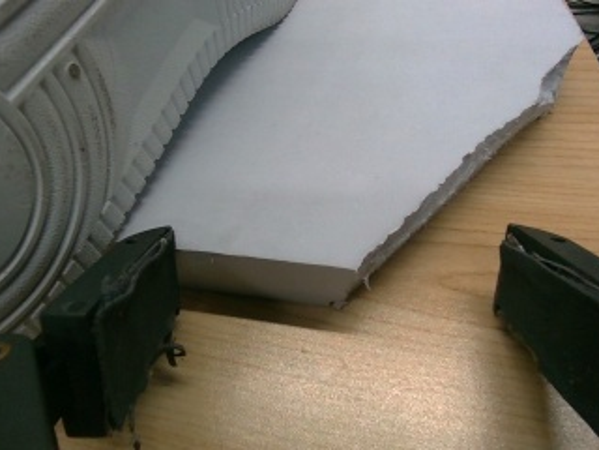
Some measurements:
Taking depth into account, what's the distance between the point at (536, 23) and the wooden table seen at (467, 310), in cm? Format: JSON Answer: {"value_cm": 12.1}
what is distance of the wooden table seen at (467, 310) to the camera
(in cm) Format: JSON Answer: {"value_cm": 10.3}
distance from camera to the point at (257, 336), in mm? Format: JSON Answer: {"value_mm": 103}
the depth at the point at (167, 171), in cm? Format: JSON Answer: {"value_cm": 11.7}
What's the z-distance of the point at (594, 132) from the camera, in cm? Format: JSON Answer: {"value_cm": 14.2}
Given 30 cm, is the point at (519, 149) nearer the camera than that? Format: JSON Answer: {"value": true}
